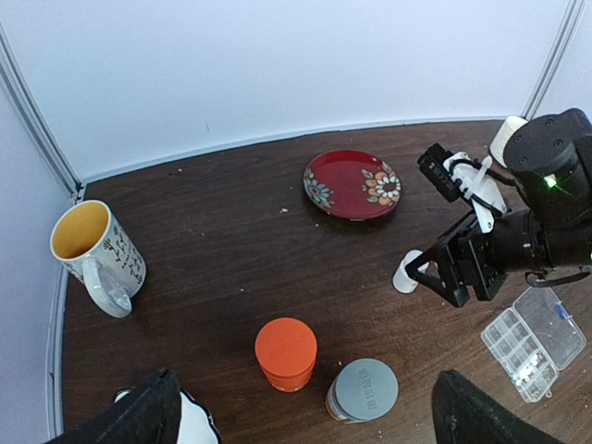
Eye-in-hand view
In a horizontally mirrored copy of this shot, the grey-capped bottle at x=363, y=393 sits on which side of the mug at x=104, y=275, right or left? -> left
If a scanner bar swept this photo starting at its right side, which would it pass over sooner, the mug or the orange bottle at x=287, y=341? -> the orange bottle
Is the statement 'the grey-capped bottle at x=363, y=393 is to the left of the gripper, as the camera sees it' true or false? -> false
